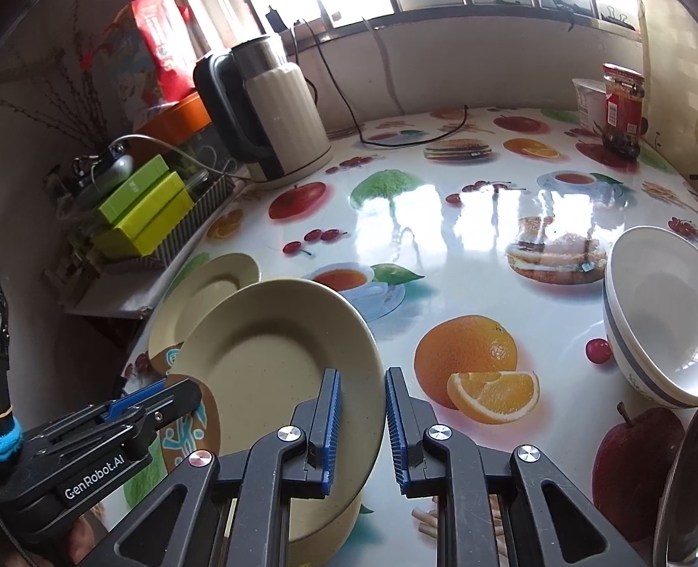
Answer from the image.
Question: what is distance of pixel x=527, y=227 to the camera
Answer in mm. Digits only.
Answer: 217

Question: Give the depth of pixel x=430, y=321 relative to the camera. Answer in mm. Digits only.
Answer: 189

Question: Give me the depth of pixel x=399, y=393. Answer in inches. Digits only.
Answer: 3.9

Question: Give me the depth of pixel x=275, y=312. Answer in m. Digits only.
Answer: 0.164

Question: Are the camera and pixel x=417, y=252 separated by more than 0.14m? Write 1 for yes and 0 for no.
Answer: 1

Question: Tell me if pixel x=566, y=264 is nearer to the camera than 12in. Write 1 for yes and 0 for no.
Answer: 1

